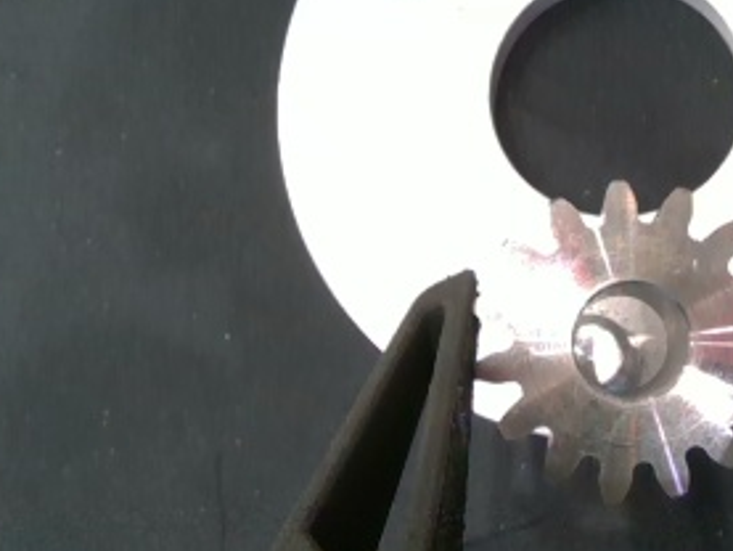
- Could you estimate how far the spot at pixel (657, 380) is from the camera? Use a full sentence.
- The z-distance from the camera to the spot at pixel (657, 380) is 104 mm.
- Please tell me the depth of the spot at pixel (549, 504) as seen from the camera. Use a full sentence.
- From the lens, the spot at pixel (549, 504) is about 162 mm away.
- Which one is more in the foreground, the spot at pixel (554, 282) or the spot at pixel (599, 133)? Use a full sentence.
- Comparing the spot at pixel (554, 282) with the spot at pixel (599, 133), the nearer to the camera is the spot at pixel (554, 282).
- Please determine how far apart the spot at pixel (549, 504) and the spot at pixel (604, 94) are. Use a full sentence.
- The 3D distance between the spot at pixel (549, 504) and the spot at pixel (604, 94) comes to 83 mm.
